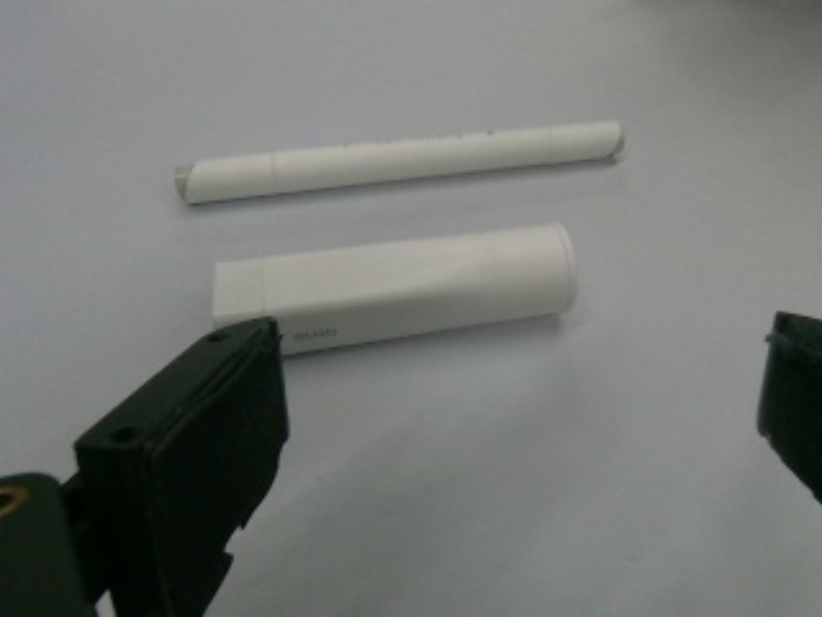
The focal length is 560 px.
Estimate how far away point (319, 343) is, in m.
0.136
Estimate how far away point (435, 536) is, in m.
0.119
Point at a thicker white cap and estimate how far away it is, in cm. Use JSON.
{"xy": [396, 284], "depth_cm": 13.2}
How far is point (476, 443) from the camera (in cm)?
13.2
